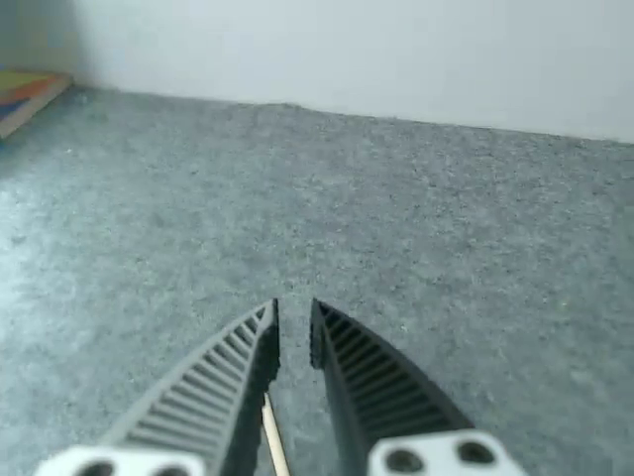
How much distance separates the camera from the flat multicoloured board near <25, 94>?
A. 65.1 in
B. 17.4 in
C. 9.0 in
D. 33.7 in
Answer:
B
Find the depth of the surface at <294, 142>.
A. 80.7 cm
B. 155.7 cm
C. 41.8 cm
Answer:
C
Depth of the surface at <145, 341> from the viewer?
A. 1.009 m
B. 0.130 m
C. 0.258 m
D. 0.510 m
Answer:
C
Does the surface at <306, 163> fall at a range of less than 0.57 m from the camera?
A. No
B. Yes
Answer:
B
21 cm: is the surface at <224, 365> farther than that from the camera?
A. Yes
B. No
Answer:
B
